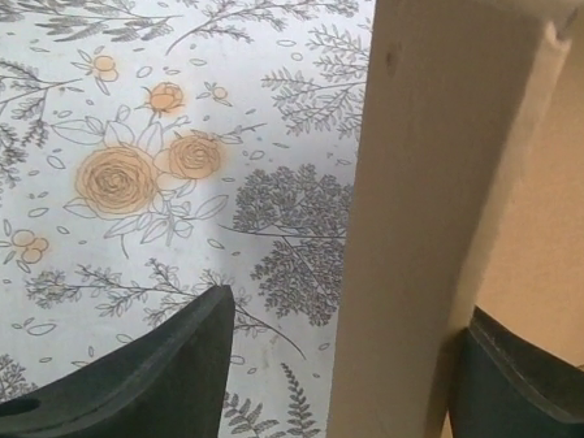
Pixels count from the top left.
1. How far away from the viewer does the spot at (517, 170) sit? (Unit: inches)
Its depth is about 4.0 in.
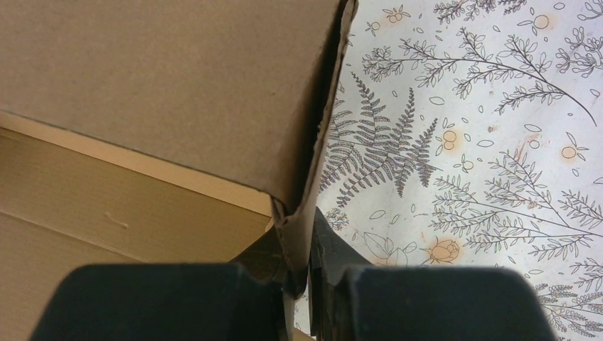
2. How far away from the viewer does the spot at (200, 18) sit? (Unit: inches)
Its depth is about 2.9 in.
